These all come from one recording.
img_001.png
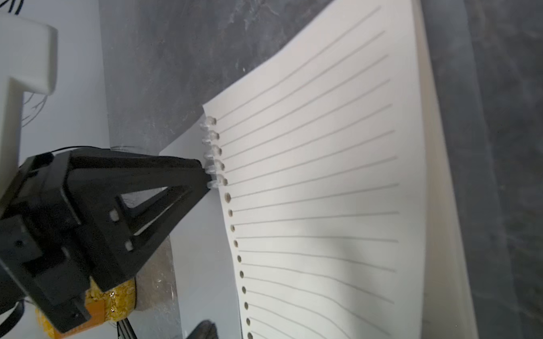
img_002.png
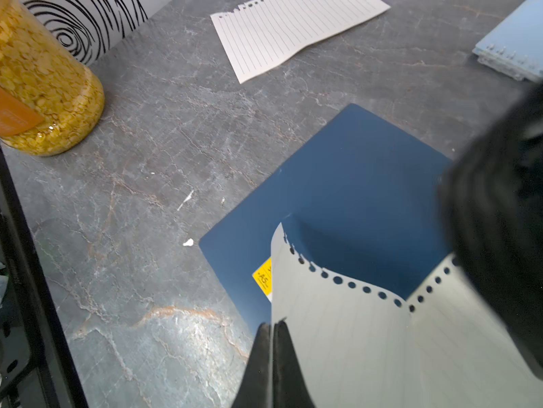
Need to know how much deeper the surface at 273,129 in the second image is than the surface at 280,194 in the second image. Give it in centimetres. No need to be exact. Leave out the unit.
4
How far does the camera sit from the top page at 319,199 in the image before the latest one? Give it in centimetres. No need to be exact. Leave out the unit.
12
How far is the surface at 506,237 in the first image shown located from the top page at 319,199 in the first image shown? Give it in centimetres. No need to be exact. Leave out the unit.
7
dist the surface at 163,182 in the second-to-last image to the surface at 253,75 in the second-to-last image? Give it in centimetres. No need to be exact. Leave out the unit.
8
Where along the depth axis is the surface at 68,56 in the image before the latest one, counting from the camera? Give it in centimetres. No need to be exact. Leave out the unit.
58
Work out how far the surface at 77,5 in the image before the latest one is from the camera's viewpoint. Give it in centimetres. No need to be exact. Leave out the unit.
58
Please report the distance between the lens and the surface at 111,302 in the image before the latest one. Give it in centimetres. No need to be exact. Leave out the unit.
44
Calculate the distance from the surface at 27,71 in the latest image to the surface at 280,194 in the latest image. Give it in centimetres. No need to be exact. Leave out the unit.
29
